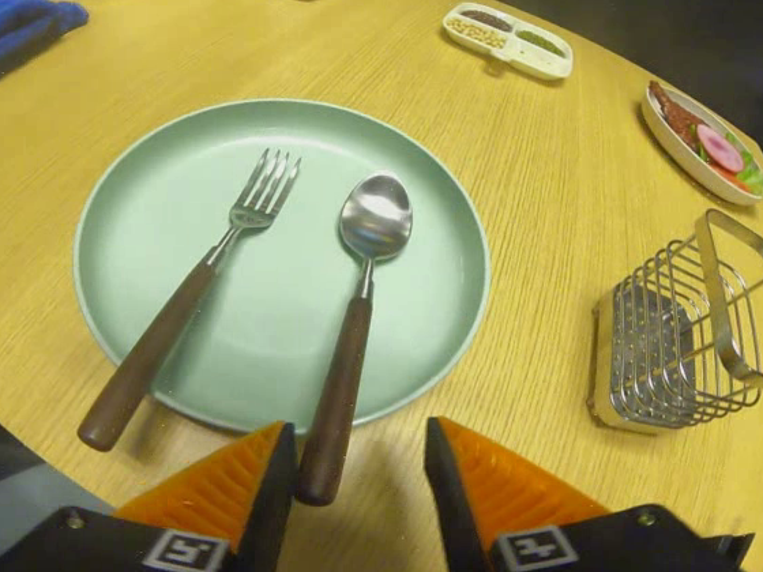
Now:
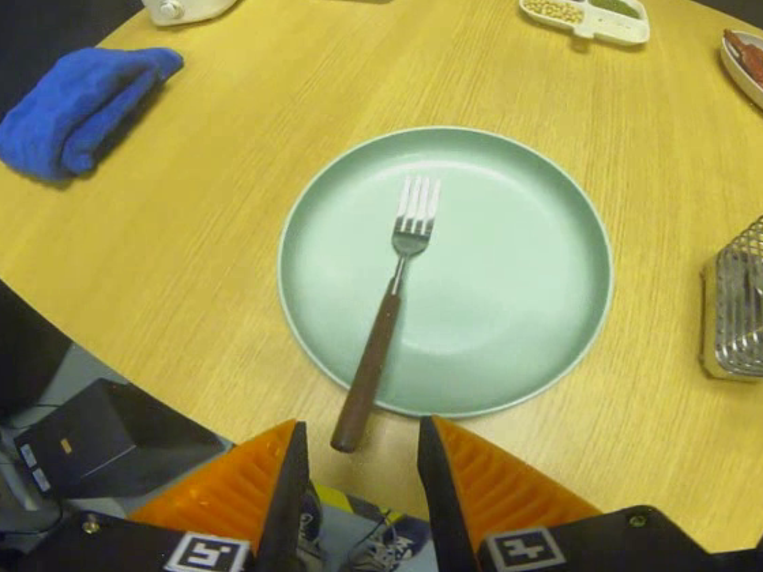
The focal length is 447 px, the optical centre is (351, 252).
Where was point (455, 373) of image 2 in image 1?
[276, 379]
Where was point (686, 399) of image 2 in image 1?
[570, 448]
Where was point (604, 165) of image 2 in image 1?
[494, 178]
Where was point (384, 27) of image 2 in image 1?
[297, 21]
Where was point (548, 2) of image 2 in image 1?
[473, 26]
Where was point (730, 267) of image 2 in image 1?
[633, 298]
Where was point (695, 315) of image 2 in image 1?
[585, 353]
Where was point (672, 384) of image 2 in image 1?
[553, 429]
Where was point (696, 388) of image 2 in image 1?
[583, 437]
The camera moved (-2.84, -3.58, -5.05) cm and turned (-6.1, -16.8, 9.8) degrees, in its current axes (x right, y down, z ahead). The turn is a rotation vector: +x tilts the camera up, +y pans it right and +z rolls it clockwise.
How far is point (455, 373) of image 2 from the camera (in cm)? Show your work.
Match in image 1: (276, 379)
Lens distortion: too large to triangulate
Depth ≈ 24.3 cm
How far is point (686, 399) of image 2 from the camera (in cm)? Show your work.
Match in image 1: (570, 448)
Lens distortion: too large to triangulate
Depth ≈ 21.1 cm
